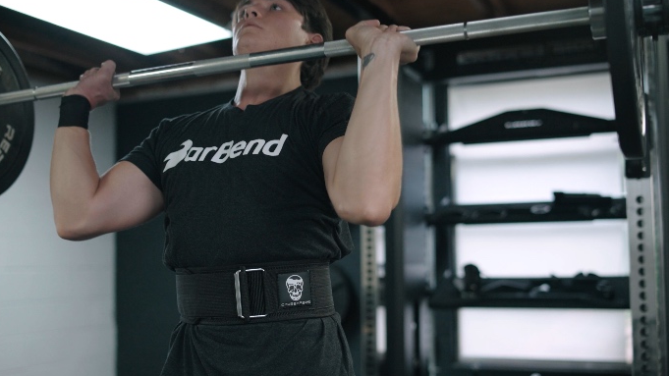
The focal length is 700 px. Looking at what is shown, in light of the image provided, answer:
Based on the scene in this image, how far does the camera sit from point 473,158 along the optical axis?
12.1ft

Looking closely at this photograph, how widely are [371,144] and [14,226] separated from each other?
10.7ft

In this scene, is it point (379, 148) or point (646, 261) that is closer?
point (379, 148)

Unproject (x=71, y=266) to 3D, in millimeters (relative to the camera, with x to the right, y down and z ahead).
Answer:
(-1602, 478, 4265)

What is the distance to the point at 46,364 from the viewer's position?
4.03m

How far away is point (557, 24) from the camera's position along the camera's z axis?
4.08ft

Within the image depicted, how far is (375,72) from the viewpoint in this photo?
4.21 ft

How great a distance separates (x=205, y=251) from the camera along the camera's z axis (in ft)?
4.58

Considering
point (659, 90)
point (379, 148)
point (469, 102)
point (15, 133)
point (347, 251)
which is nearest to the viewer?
point (379, 148)

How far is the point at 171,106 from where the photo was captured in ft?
15.0

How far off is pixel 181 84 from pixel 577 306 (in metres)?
2.77

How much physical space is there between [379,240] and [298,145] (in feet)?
8.15

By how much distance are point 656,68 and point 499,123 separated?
2.46 feet

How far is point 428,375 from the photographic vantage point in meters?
3.45

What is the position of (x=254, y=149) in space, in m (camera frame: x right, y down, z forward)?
(-0.16, -0.08, 1.42)

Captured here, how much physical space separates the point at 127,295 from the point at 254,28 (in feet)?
10.9

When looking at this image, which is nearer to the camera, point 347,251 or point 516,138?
point 347,251

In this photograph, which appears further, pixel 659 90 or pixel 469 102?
pixel 469 102

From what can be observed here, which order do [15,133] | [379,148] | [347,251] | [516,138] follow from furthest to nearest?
1. [516,138]
2. [15,133]
3. [347,251]
4. [379,148]

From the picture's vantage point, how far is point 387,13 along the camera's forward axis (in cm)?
314

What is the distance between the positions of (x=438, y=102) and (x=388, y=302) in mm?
1195

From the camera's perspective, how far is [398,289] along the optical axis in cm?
310

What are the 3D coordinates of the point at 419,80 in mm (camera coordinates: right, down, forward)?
(422, -529, 3488)
